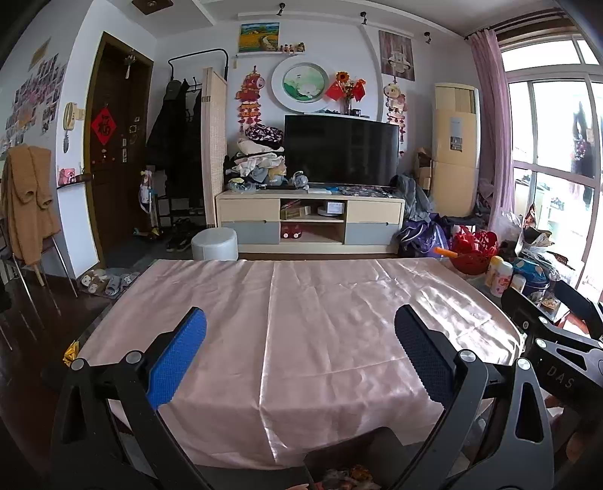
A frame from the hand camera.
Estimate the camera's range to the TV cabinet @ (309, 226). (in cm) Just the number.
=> 195
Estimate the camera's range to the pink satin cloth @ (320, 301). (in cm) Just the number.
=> 55
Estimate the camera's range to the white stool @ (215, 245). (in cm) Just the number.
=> 133
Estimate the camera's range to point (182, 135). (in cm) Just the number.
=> 180
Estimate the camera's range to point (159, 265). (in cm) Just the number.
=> 68
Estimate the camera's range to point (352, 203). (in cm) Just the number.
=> 171
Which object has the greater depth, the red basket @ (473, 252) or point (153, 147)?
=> point (153, 147)
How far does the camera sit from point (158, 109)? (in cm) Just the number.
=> 177
